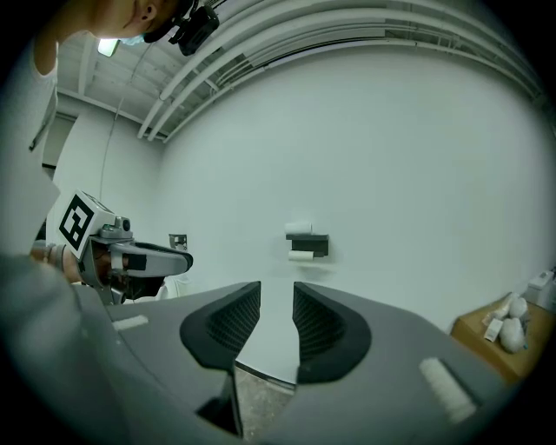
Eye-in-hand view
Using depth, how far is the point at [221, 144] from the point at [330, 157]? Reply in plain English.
It comes to 0.833 m.
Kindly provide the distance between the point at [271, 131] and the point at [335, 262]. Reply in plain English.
Around 0.774 m.
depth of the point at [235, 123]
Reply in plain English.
0.866 m or so.
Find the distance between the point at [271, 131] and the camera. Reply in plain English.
Close to 0.699 m.
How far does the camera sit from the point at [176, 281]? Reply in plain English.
That's 0.656 m.
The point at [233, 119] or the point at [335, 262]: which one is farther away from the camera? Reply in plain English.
The point at [233, 119] sits farther back.
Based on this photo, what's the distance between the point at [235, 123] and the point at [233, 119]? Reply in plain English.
Roughly 0.084 m.
